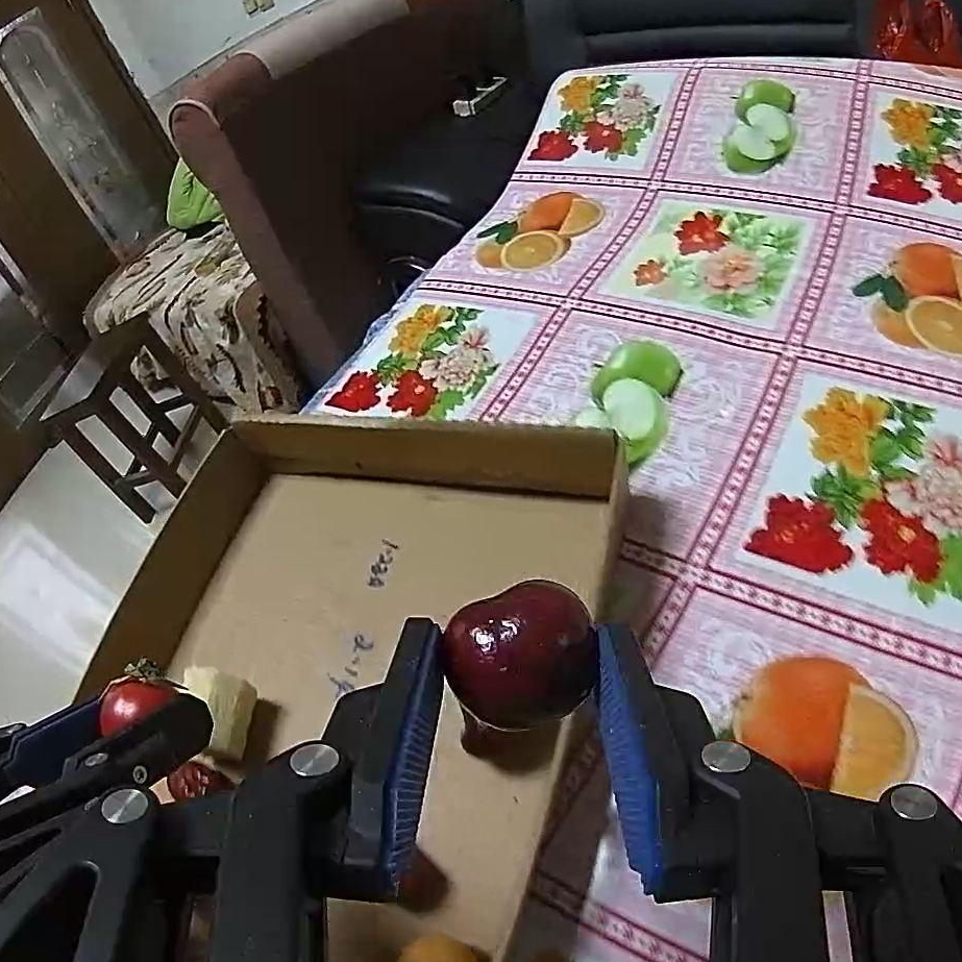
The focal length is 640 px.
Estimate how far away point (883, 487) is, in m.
0.219
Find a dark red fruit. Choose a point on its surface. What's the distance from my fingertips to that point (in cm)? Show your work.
Where the fingertips would meet: at (519, 650), depth ≈ 12.9 cm
Dark red fruit: at (522, 665), depth ≈ 11.1 cm
Forward = object depth − fingertip depth = 11.1 − 12.9 = -1.8 cm
Right of the fingertips ≈ 0.0 cm
Down from the fingertips ≈ -0.2 cm
Total distance = √(forward² + right² + down²) = √((-1.8)² + 0.0² + (-0.2)²) = 1.8 cm
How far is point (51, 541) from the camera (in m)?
1.955
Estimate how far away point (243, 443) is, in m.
0.313
